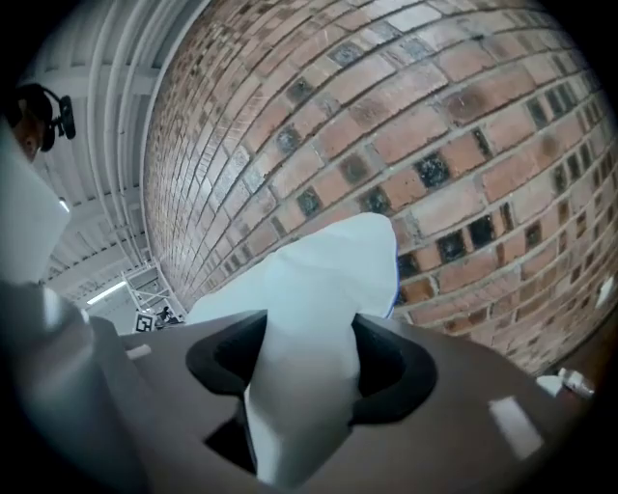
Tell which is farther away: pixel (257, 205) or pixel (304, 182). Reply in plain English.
For pixel (257, 205) versus pixel (304, 182), the deeper object is pixel (257, 205).
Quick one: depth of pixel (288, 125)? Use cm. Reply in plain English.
The camera sees pixel (288, 125) at a depth of 22.0cm.
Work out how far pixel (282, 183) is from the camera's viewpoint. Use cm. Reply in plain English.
Along the camera's viewing axis, pixel (282, 183) is 26.9cm out.
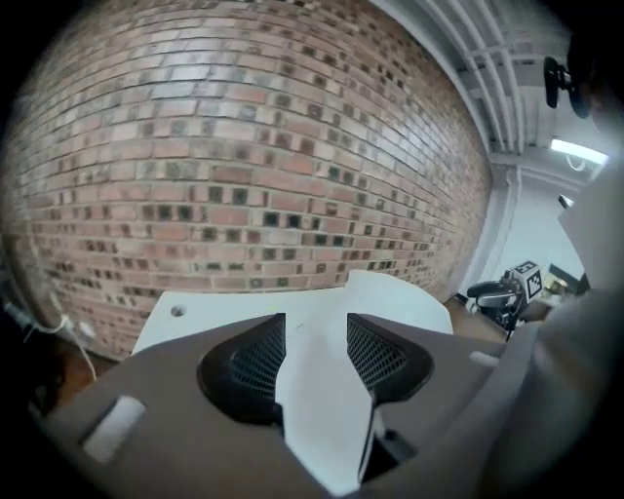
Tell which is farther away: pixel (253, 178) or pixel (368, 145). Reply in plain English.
For pixel (253, 178) versus pixel (368, 145), the deeper object is pixel (368, 145).
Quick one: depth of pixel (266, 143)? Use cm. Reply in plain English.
The camera sees pixel (266, 143) at a depth of 35.9cm.
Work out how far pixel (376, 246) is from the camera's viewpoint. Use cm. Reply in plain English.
Along the camera's viewing axis, pixel (376, 246) is 67.5cm out.
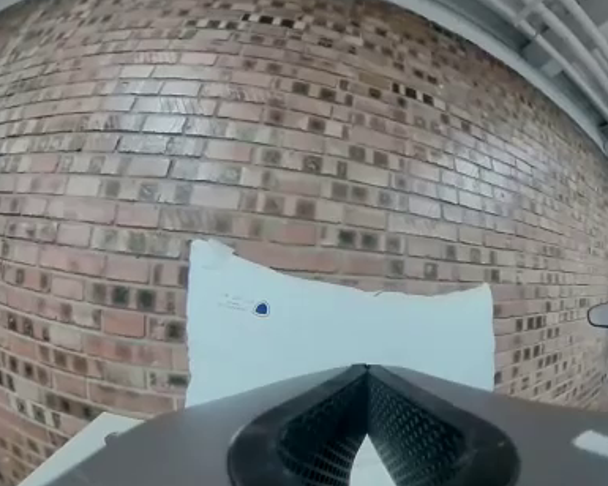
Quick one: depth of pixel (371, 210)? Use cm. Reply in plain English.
The camera sees pixel (371, 210) at a depth of 59.7cm.
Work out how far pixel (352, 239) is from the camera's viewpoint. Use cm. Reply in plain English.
Along the camera's viewing axis, pixel (352, 239) is 57.9cm out.
